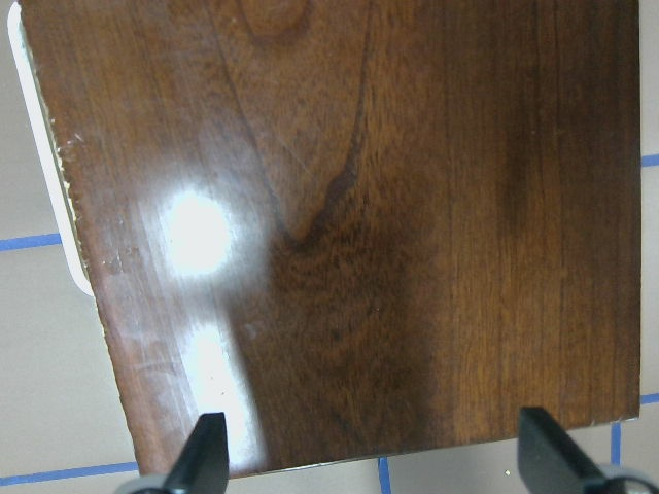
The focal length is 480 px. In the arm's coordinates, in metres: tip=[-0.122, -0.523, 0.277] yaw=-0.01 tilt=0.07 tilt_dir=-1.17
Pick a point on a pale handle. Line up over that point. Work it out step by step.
Pale handle: at (41, 154)
Where the gripper would land: (354, 338)
Gap right in the image ~ -0.258 m
Gap up in the image ~ 0.098 m
Image right, in the arm's axes = (cos(yaw), sin(yaw)) = (cos(-0.01), sin(-0.01)) = (1.000, -0.010)
Image up, in the arm's axes = (-sin(yaw), cos(yaw)) = (0.010, 1.000)
Move = gap right * image right + gap up * image up = -0.258 * (1.000, -0.010) + 0.098 * (0.010, 1.000) = (-0.257, 0.101) m
Target = tip + move = (-0.122, -0.523) + (-0.257, 0.101) = (-0.379, -0.422) m
Distance to move = sqrt((-0.257)**2 + 0.101**2) = 0.276 m
Lined up to begin with (within 0.02 m)? 0.276 >= 0.02, so no
